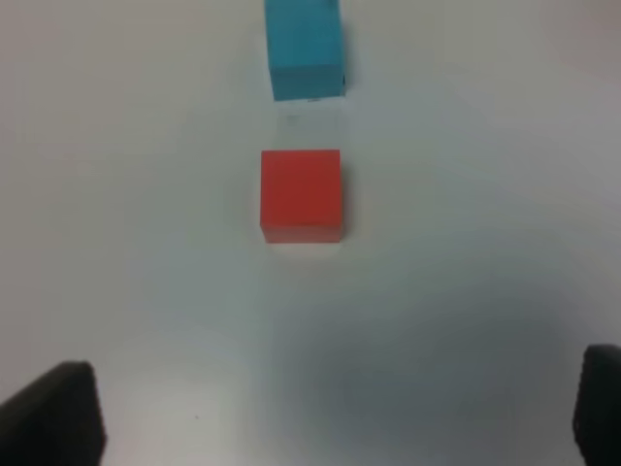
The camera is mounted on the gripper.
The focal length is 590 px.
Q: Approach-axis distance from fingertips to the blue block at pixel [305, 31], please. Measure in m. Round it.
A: Around 0.23 meters.
